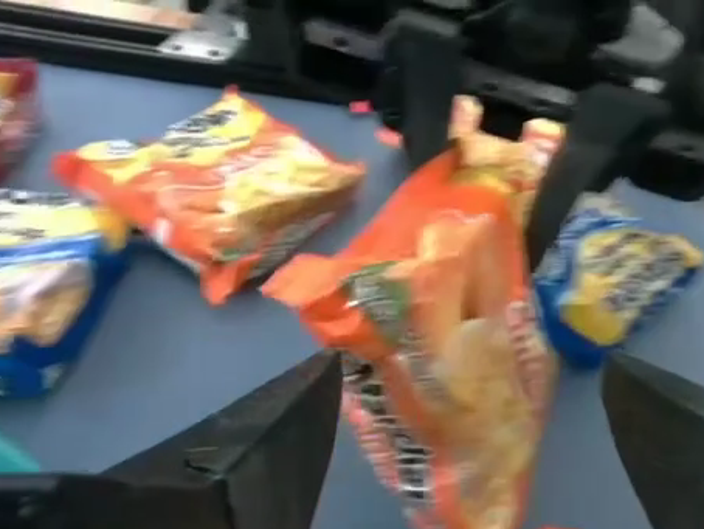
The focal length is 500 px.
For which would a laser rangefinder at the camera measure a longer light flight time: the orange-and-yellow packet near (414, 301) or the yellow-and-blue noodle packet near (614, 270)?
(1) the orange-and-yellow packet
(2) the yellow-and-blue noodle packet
(2) the yellow-and-blue noodle packet
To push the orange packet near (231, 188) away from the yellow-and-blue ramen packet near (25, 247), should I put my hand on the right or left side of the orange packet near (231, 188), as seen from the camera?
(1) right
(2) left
(2) left
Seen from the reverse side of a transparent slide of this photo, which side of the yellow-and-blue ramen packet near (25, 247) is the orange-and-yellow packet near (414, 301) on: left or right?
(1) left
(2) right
(1) left
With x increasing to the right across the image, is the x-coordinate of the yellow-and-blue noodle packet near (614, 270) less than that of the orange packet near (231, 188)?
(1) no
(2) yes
(1) no
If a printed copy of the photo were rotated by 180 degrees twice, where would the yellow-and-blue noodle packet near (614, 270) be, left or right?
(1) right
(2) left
(1) right
